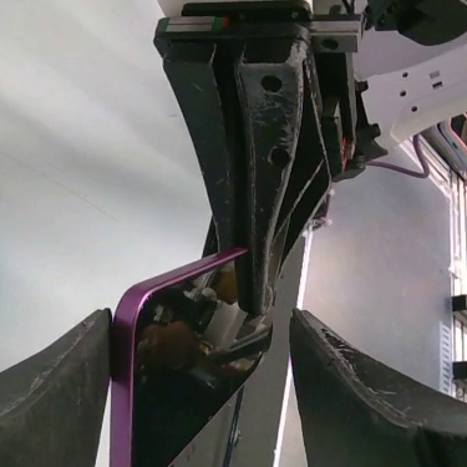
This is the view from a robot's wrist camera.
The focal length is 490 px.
**distance left right from fingers to the phone seen at 187,346? Answer in centimetres. Return JSON. Positive means right.**
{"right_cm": -0.4}

**What's the camera's distance to the phone seen at 187,346? Answer in centimetres. Return JSON.**
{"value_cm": 17.4}

